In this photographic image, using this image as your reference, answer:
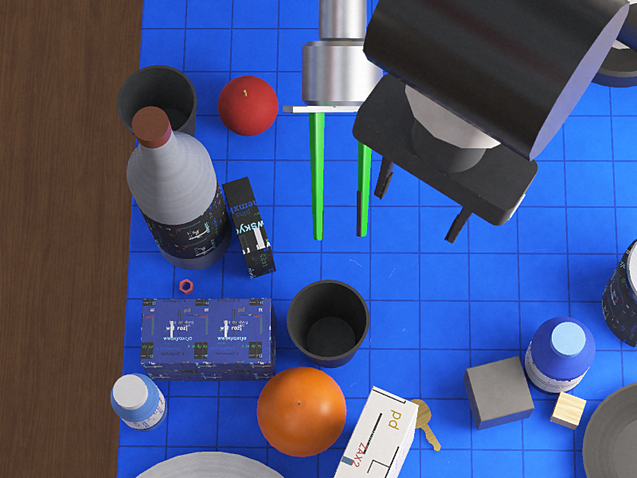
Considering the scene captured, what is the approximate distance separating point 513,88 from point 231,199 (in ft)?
2.015

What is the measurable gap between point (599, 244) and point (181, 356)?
0.428 meters

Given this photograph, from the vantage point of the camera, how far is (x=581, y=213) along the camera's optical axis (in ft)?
4.815

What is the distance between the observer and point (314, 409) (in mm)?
1344

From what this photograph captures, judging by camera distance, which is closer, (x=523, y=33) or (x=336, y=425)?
(x=523, y=33)

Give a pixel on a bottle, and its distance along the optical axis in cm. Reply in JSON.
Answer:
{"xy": [138, 402], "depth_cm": 133.5}

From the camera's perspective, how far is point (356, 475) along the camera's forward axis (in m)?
1.222

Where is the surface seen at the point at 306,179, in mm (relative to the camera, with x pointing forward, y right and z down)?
(1489, -12, -60)

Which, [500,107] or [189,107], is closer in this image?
[500,107]

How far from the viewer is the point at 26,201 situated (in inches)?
87.95

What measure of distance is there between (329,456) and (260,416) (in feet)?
0.291

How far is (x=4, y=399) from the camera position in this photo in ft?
7.040

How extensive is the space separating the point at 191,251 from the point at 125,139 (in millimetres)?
887

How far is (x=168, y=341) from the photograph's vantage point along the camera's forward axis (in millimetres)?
1362

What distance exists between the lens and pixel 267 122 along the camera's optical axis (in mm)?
1470

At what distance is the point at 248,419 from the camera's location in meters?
1.420

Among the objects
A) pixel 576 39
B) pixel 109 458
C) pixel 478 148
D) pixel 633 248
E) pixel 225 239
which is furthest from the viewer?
pixel 109 458

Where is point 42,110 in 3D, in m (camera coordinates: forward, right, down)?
(2.276, -0.426, -0.198)
